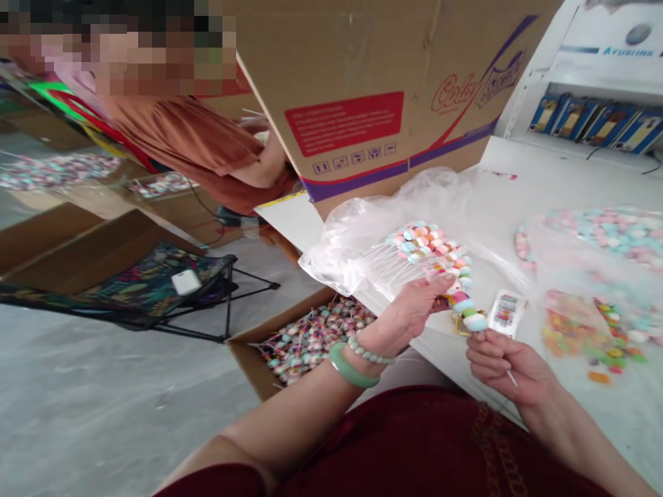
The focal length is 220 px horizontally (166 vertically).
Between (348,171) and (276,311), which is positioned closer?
(348,171)

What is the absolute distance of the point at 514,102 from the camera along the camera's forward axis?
0.735m

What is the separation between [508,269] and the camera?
0.357m

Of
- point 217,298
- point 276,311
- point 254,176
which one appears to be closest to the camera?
point 254,176

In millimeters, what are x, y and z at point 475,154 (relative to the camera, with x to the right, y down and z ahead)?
(480, -447, 655)

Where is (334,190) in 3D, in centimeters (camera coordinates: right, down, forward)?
(0.9, -17.2, 53.2)

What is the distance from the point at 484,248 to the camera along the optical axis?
0.405 metres

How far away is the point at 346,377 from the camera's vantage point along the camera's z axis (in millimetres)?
247

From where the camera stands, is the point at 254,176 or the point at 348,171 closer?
the point at 348,171

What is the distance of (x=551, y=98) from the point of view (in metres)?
0.721

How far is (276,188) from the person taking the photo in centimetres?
95.6

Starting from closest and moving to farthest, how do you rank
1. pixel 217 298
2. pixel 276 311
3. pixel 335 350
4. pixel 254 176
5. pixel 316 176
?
pixel 335 350
pixel 316 176
pixel 254 176
pixel 217 298
pixel 276 311

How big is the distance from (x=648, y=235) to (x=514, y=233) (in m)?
0.262

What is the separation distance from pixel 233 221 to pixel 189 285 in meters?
0.354

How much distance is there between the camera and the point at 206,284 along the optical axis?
3.543 ft

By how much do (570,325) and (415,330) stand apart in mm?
321

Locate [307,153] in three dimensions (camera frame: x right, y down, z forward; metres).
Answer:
(-0.035, -0.214, 0.418)

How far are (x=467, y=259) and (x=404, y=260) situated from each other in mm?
146

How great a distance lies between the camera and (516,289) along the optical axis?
353 mm

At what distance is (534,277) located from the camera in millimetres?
326

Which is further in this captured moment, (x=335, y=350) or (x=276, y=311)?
(x=276, y=311)

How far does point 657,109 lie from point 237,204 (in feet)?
5.439

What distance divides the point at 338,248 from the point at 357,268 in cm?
7.9
